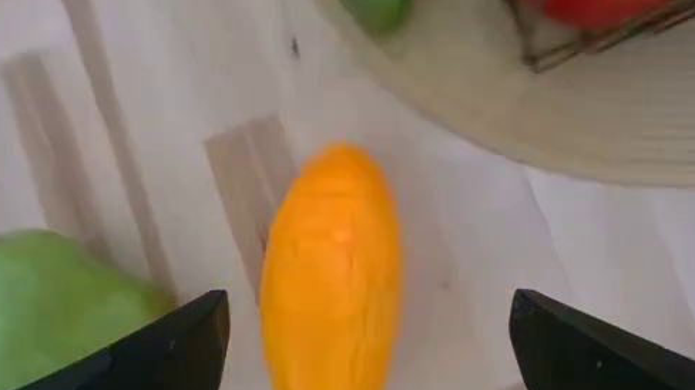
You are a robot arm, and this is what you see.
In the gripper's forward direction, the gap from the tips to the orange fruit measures 4.8 centimeters.
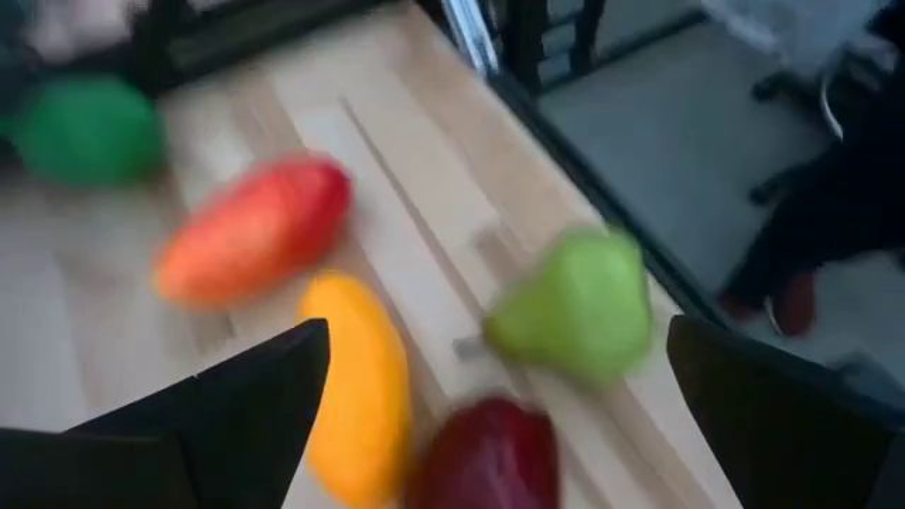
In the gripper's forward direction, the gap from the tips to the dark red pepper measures 4.9 centimeters.
